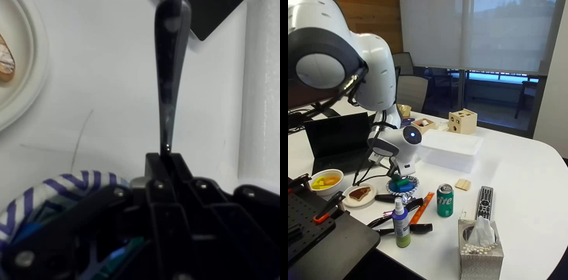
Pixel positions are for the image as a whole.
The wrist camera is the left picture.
What depth does the camera see the spoon at (172,46) at (centimeters)? 14.3
The surface at (136,115) vs the surface at (164,75), which is nearer the lens? surface at (164,75)
distance from camera to the purple-striped white bowl at (27,202) (centimeters)? 14.0
